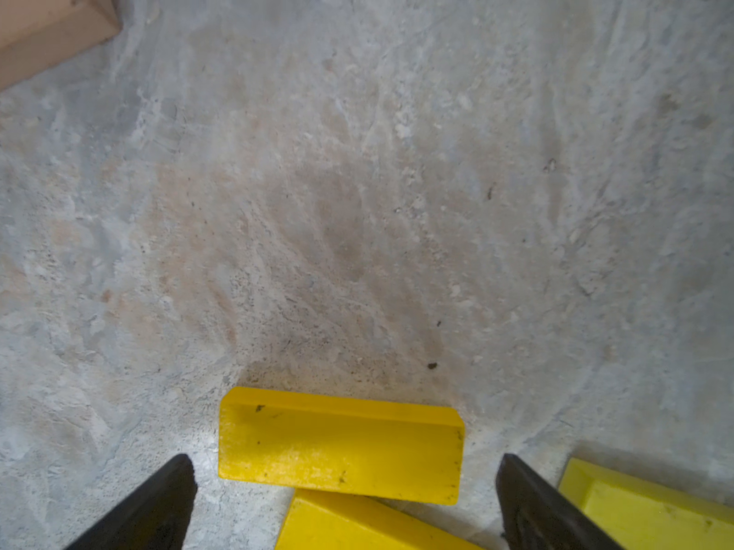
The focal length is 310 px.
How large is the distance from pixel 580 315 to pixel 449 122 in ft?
0.277

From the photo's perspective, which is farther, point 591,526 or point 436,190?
point 436,190

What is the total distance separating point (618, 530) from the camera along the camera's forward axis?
116 millimetres

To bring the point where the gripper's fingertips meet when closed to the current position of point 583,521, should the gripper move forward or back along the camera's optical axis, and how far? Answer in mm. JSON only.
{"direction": "back", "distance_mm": 23}

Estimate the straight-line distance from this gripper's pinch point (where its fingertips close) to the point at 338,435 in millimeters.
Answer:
21

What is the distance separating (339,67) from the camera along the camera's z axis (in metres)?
0.119

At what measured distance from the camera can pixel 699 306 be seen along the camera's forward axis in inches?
4.95

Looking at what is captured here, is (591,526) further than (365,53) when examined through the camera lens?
No

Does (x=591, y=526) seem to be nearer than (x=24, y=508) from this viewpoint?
Yes

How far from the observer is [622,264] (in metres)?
0.124

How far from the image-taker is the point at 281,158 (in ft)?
0.393

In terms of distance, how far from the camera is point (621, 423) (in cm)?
12.7

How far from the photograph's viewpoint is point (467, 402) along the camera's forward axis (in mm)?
126

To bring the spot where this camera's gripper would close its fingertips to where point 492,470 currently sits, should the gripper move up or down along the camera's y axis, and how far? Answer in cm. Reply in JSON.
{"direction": "down", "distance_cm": 1.9}

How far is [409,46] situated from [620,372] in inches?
5.51

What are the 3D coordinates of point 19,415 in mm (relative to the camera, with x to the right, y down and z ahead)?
(-157, 59, 122)

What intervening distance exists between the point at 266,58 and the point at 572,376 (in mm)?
164

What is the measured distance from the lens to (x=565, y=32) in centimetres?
12.0

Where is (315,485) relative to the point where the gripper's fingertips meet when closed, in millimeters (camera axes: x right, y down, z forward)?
(-12, 19, 21)

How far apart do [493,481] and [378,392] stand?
2.32 inches

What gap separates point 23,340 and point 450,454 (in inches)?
7.26

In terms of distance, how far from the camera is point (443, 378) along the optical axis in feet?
0.410

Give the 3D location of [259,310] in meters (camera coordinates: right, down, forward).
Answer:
(-0.045, 0.014, 0.122)

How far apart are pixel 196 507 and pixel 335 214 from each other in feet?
0.440

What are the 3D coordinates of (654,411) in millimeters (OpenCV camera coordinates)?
(111, 50, 127)
